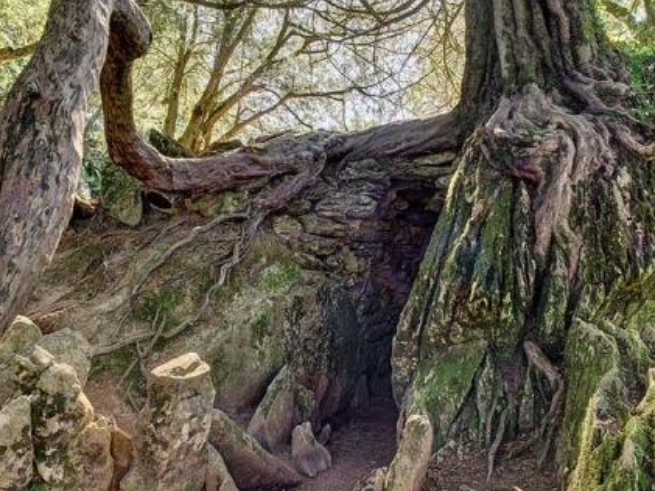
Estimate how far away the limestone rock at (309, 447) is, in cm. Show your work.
Edges: (294, 427), (324, 472)
Actual size ~ 37.0 cm
Size in the image = sqrt((324 - 294)**2 + (472 - 427)**2) = 54 px
Focal length ~ 510 px
Distance = focal length * actual size / size in the image = 510 * 37.0 / 54 = 349.4 cm
